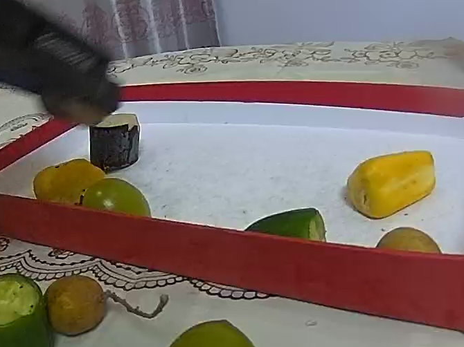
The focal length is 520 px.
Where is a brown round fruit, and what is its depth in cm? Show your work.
Position in the image: (74, 304)
Endpoints: (67, 276), (85, 332)
Size in pixels = sqrt((85 - 67)^2 + (332 - 276)^2) = 59 px
Actual size: about 2.4 cm
Distance from the camera = focal length * actual size / size in pixels = 520 * 2.4 / 59 = 21.2 cm
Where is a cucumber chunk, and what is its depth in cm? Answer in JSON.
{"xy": [10, 328], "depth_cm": 18.2}
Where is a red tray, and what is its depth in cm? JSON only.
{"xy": [226, 260], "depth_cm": 21.2}
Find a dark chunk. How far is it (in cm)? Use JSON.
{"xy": [116, 144], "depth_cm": 33.7}
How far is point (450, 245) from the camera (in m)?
0.222
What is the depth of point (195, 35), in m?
1.378
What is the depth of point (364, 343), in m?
0.183
